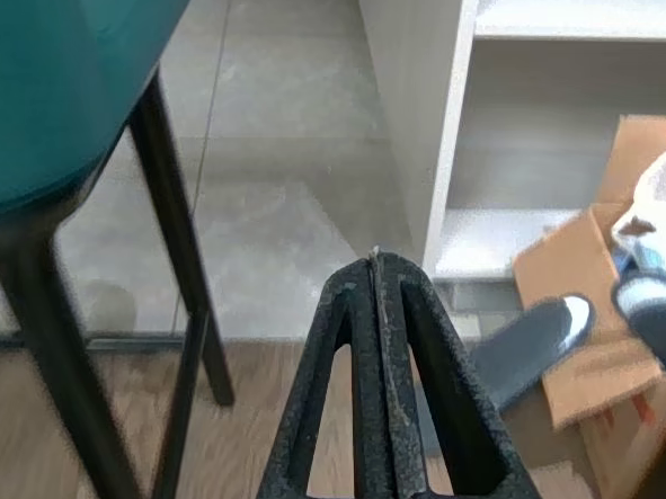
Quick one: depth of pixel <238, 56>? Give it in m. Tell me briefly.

The camera is 1.92 m from pixel <238, 56>.

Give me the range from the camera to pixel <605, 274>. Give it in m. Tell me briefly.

Somewhere near 0.87 m.

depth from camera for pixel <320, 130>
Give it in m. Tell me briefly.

I'd estimate 1.61 m.

